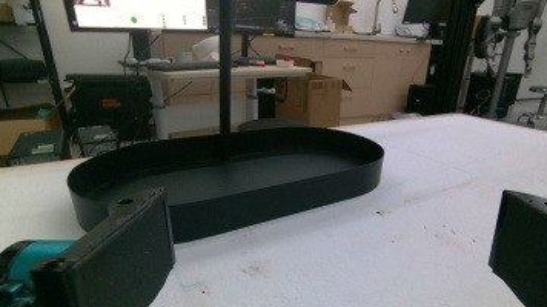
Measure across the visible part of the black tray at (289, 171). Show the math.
Actual size ~ 25.2 cm
Edges: (73, 202), (380, 168)
Size in the image = sqrt((380 - 73)**2 + (202 - 168)**2) = 309 px
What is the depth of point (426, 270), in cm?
21.6
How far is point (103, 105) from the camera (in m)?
2.444
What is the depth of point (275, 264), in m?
0.217
